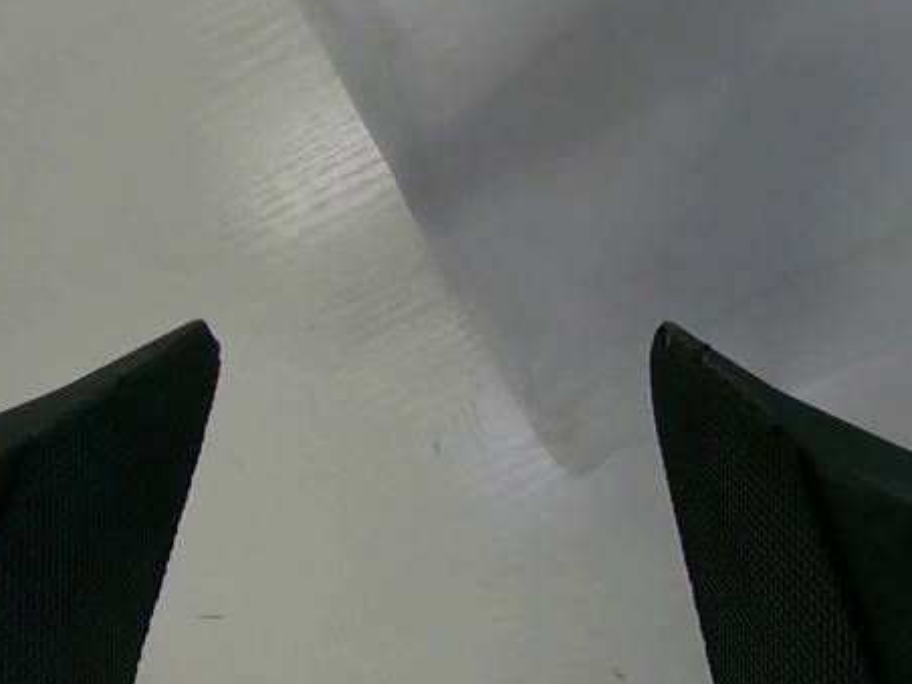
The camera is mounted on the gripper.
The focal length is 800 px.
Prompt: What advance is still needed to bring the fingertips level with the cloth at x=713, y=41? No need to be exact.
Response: 9 cm

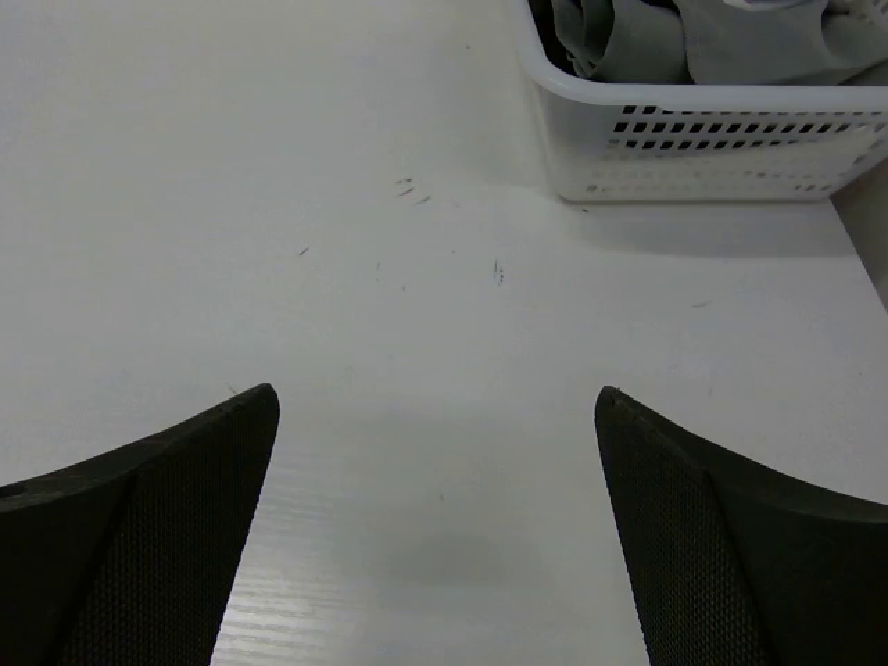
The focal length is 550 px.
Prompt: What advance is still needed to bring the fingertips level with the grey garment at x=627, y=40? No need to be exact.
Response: 19 cm

